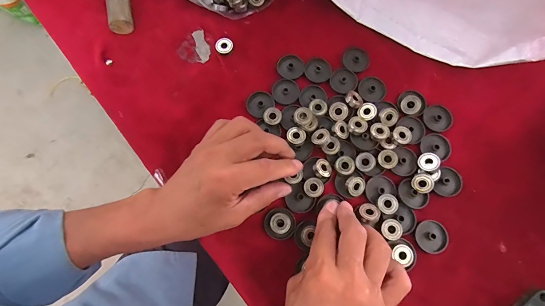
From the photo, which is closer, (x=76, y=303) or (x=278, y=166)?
(x=278, y=166)

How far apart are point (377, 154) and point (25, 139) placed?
51.26 inches

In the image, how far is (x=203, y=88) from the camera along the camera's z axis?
1.196 feet

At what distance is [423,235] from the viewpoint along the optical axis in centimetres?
31.3

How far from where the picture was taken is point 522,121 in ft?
1.128

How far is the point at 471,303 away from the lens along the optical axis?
30.0 cm

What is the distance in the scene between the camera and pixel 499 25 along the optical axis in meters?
0.371

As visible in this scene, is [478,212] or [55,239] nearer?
[55,239]

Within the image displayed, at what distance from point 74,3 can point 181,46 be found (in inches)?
6.38

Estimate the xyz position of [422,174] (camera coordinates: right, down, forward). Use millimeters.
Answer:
(164, 24, 324)

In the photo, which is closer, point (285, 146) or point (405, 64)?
point (285, 146)

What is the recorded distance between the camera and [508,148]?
1.098 feet

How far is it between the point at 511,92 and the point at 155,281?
54.3cm

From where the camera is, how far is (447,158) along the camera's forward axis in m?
0.333

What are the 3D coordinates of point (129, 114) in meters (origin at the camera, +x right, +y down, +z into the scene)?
(-0.171, -0.047, 0.354)

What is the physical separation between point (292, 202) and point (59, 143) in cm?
114.3

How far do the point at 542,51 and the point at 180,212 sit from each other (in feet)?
1.305

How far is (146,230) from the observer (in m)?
0.262

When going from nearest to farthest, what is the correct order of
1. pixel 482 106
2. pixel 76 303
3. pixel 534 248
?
pixel 534 248 < pixel 482 106 < pixel 76 303

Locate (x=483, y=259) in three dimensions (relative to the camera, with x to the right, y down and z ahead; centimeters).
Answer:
(22.1, 11.1, 30.9)

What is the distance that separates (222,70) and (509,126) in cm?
34.8

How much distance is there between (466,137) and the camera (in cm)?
34.1

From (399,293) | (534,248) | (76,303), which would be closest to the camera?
(399,293)
